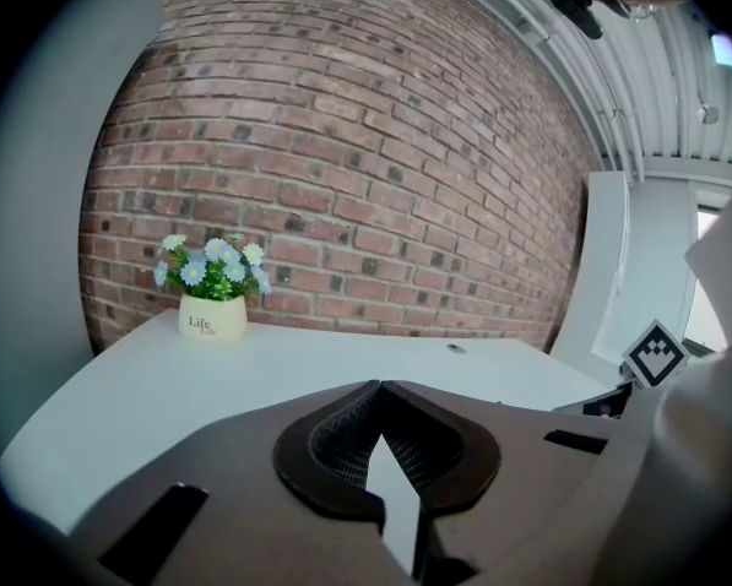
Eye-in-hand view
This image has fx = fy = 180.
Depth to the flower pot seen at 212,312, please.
The flower pot seen at 212,312 sits about 25.0 centimetres away.

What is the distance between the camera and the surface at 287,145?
31.6 centimetres or so.

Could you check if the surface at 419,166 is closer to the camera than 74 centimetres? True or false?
True

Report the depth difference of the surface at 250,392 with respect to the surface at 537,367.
-23.1 centimetres.

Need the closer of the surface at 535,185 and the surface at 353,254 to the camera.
The surface at 353,254 is closer.

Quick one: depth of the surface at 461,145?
41.3 centimetres.

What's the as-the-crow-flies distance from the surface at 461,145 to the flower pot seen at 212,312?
Estimated: 71.1 centimetres.

